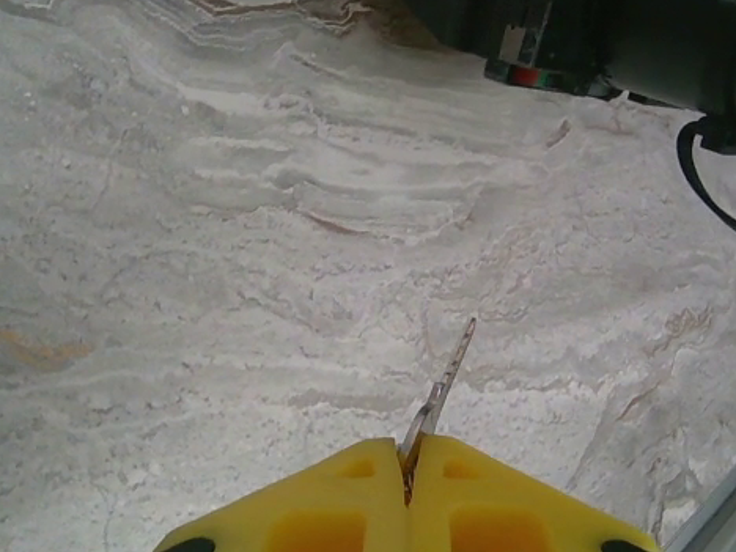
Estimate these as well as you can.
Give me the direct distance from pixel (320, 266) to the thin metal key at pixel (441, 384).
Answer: 0.059 m
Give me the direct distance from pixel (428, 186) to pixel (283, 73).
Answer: 0.068 m
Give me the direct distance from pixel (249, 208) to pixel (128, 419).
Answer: 0.069 m
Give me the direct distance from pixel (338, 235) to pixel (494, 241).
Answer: 0.075 m
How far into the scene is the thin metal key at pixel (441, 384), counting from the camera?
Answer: 0.215 m
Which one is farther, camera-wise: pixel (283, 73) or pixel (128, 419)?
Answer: pixel (283, 73)
